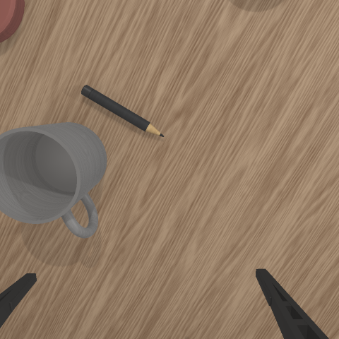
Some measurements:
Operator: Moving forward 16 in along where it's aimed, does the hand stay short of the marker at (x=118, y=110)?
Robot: No.
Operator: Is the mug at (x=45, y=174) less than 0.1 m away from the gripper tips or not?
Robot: No.
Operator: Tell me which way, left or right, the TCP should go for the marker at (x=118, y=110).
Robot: left
